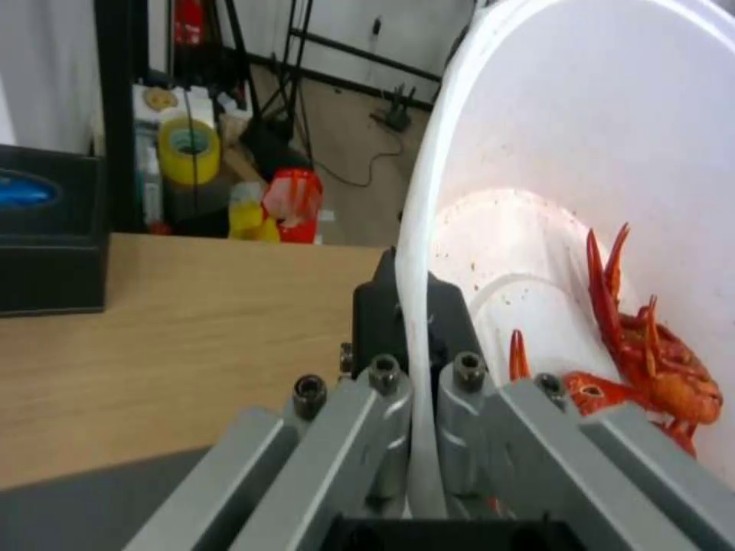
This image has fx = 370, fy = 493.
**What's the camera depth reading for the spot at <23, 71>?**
46.0 cm

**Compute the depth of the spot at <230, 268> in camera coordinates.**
58.8 cm

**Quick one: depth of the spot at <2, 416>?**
37.4 cm

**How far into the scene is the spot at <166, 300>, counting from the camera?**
51.4 cm

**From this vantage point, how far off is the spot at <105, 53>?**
52.6 cm

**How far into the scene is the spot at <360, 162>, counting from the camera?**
249.9 cm

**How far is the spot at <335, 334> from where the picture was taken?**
59.0 cm

